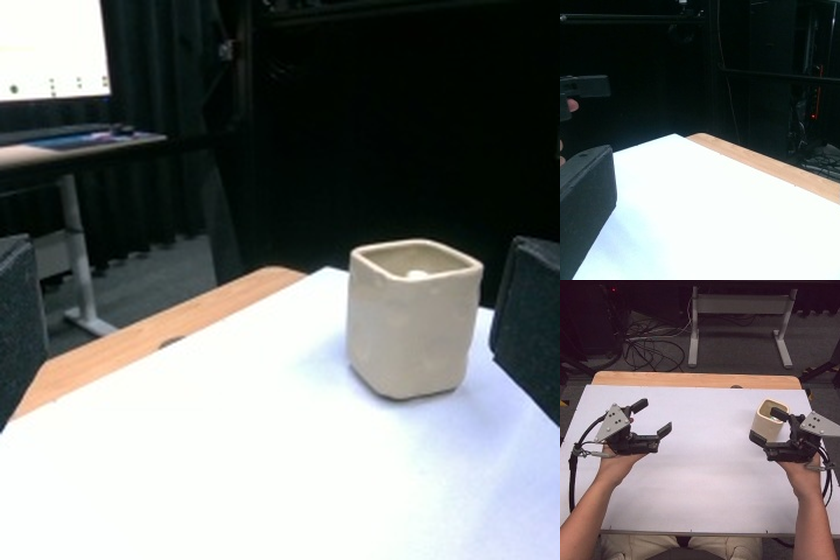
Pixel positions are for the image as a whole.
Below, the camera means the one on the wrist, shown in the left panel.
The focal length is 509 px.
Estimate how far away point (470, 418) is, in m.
0.383
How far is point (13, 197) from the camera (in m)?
2.119
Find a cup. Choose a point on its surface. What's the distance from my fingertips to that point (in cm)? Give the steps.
Where the fingertips would meet: at (275, 289), depth ≈ 11.2 cm
Cup: at (414, 316), depth ≈ 37.0 cm
Forward = object depth - fingertip depth = 37.0 - 11.2 = 25.8 cm
Right of the fingertips ≈ 12.4 cm
Down from the fingertips ≈ 2.4 cm
Straight-line distance = √(forward² + right² + down²) = √(25.8² + 12.4² + 2.4²) = 28.7 cm
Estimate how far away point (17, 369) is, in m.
0.089
